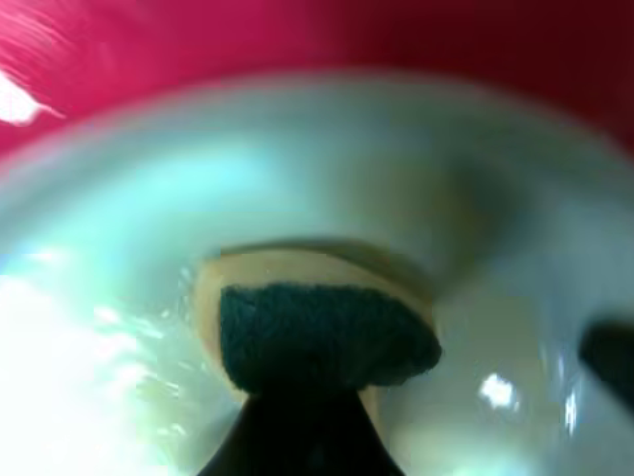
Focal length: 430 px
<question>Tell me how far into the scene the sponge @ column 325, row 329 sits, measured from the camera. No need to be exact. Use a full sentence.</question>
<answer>The distance between the lens and the sponge @ column 325, row 329 is 3 inches.</answer>
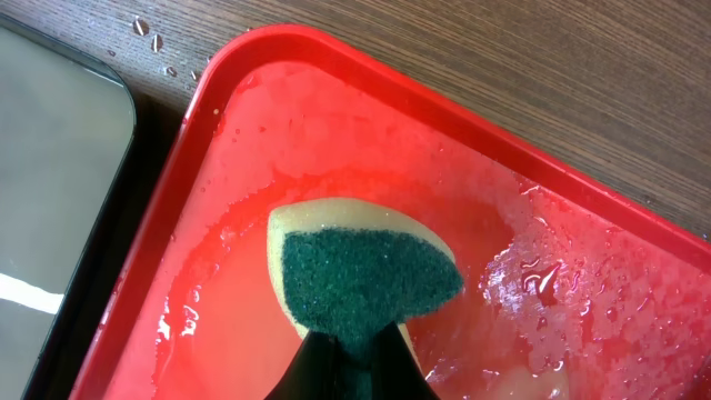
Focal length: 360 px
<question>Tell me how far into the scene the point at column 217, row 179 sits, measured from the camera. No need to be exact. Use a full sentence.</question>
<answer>The distance between the lens and the point at column 217, row 179 is 8 inches.</answer>
